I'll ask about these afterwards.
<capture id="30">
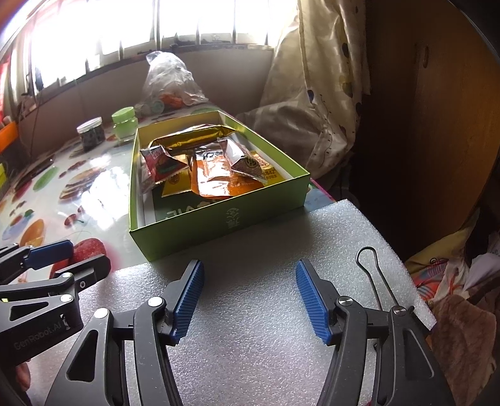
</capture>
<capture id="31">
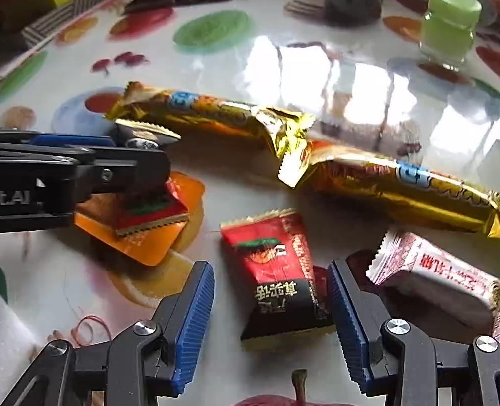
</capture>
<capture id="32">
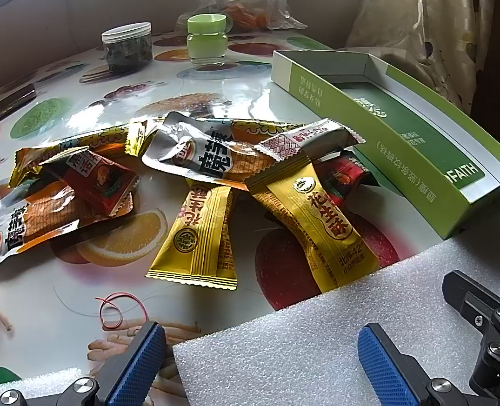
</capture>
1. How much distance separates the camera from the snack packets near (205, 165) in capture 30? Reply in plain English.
Approximately 0.193 metres.
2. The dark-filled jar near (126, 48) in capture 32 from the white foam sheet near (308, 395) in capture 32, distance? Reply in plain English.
Roughly 0.411 metres in a straight line.
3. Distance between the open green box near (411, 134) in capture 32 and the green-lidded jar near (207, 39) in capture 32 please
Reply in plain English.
Estimated: 0.263 metres.
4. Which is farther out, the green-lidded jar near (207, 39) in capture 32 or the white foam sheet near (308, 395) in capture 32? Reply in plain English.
Farther: the green-lidded jar
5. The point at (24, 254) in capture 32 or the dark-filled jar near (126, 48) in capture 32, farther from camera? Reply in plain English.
That's the dark-filled jar near (126, 48) in capture 32.
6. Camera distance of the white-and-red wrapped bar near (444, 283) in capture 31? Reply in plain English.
0.100 metres, roughly.
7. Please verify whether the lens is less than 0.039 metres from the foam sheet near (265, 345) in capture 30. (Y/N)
N.
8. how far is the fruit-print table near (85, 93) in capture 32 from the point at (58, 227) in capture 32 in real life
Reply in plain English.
I'd say 0.230 metres.
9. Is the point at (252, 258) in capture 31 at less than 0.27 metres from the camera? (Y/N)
Y.
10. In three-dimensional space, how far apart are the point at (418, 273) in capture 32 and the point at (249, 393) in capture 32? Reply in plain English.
They're about 0.106 metres apart.
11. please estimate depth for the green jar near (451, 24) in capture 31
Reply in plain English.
0.187 metres.
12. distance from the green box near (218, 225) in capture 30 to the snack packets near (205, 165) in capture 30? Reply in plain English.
0.080 metres or so.
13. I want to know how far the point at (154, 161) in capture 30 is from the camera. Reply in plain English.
Close to 0.174 metres.
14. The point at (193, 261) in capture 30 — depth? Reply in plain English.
Around 0.111 metres.
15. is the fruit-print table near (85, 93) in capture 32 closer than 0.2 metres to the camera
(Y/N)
N.
